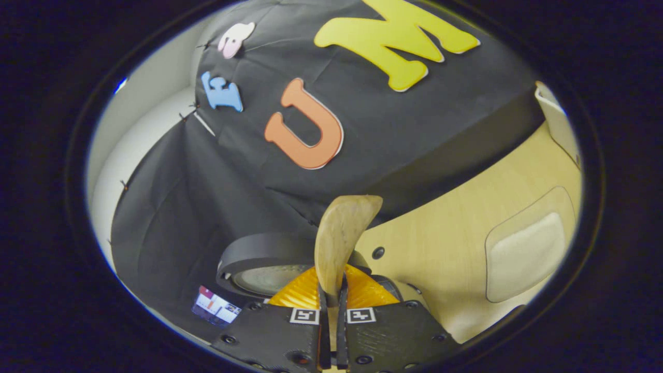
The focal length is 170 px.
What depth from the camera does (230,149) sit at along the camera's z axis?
78.6cm

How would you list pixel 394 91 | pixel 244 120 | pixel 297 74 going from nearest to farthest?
pixel 394 91 < pixel 297 74 < pixel 244 120

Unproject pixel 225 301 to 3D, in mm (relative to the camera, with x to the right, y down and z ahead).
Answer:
(-674, 745, 776)

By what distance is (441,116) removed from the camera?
1.042 feet

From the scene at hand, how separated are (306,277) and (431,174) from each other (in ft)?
1.808

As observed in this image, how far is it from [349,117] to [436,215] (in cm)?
44.4

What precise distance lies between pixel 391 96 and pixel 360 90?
0.086 m

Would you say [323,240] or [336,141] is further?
[336,141]

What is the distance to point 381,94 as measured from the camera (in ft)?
1.145

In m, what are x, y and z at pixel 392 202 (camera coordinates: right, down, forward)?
(0.271, -0.001, 0.675)

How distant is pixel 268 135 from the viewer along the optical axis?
64.1cm

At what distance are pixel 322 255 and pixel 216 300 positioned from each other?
1207 millimetres

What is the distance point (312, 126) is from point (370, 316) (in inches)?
23.34

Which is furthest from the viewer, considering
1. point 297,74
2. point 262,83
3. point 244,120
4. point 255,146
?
point 255,146

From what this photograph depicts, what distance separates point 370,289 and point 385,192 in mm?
594

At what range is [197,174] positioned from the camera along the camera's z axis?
87.0 cm

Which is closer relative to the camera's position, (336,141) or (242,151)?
(336,141)

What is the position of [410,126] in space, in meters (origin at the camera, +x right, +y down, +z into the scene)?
(0.227, -0.237, 0.387)

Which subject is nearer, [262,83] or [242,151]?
[262,83]

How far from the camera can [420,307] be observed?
61 millimetres

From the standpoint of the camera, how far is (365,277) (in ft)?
0.361

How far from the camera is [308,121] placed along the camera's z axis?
0.516m

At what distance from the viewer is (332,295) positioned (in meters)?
0.096
